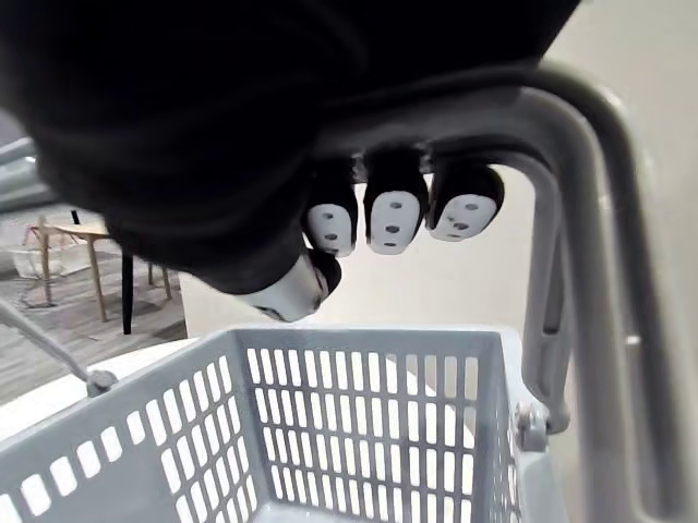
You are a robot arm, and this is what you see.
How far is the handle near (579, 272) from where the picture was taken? 5 cm
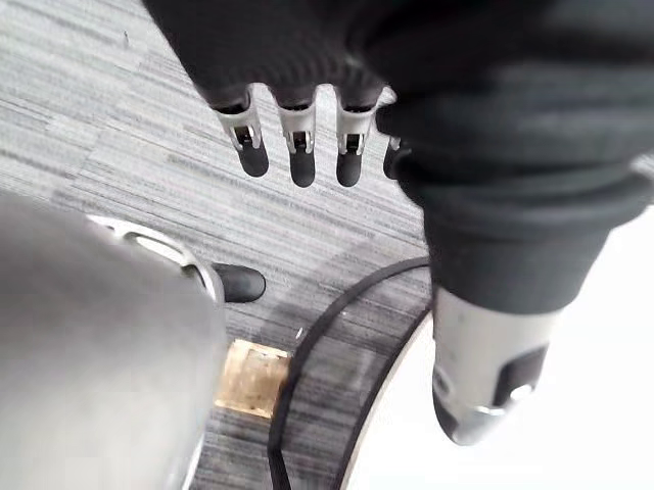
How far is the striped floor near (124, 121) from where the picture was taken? 53 cm
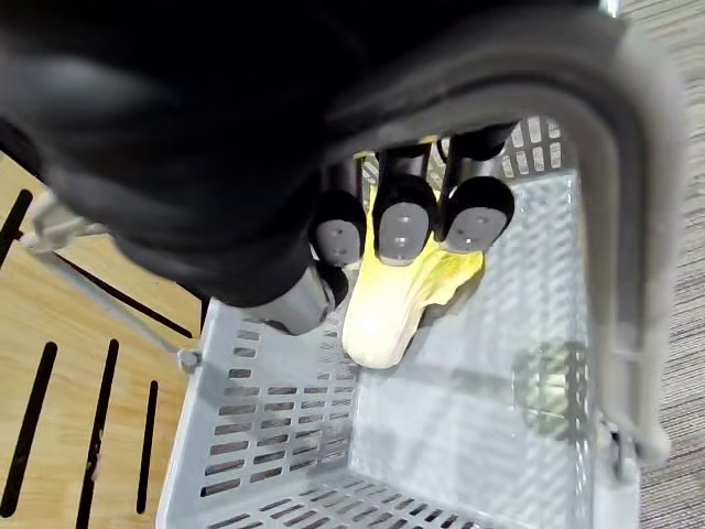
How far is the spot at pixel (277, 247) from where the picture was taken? 7 cm
